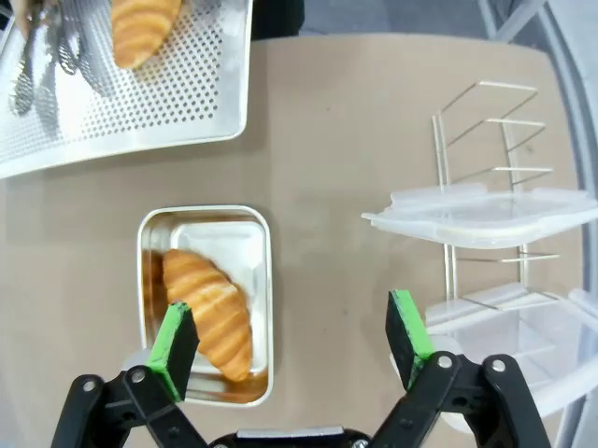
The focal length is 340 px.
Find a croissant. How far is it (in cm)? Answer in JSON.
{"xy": [211, 308], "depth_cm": 30.3}
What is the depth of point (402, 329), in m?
0.113
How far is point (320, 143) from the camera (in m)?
0.341
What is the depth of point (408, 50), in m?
0.336
